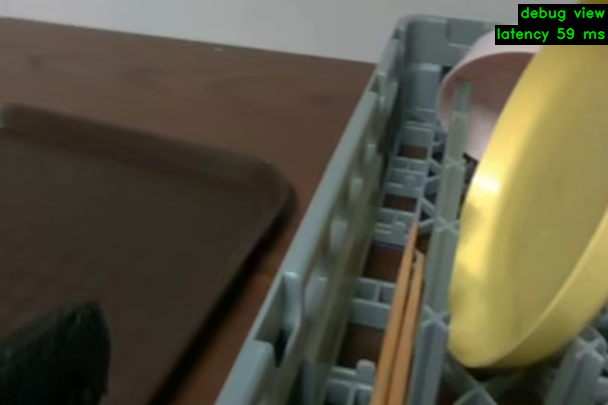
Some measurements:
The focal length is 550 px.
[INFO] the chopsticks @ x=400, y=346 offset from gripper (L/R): 15 mm right
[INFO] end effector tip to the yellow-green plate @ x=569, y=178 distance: 203 mm
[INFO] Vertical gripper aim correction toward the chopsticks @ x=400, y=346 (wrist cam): down
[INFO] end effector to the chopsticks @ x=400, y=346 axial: 135 mm
